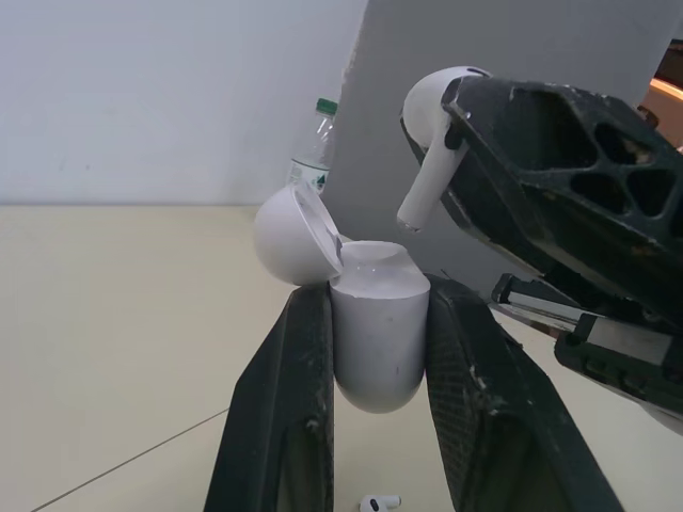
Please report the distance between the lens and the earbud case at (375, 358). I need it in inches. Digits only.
3.3

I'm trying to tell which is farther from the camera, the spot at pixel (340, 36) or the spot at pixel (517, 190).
spot at pixel (340, 36)

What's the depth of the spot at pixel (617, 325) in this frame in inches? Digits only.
3.6

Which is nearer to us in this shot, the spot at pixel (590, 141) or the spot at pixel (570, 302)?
spot at pixel (590, 141)

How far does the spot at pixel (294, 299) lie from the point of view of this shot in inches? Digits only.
3.2

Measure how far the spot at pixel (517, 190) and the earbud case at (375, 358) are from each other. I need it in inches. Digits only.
1.6

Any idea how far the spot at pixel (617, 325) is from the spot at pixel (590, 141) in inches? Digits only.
1.9

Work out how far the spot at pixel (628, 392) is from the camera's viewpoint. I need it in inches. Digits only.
3.6

